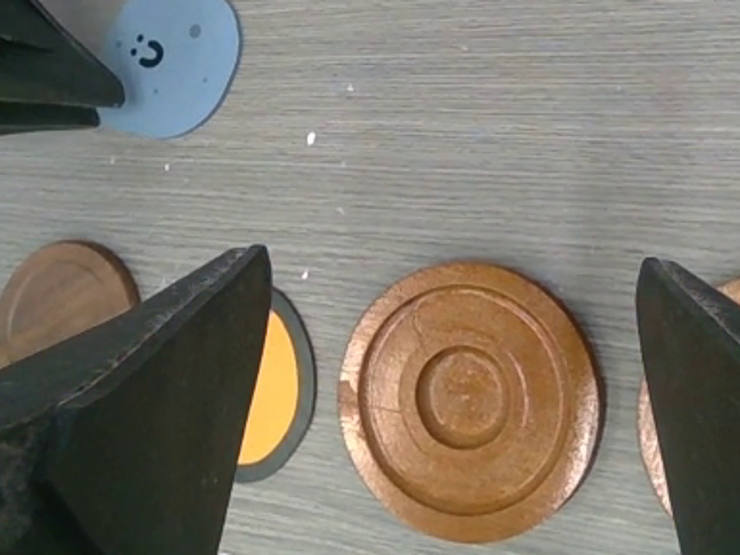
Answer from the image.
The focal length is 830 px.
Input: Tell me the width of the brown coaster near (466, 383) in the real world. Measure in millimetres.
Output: Something like 109 millimeters.
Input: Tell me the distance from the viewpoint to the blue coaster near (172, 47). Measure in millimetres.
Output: Depth: 414 millimeters.
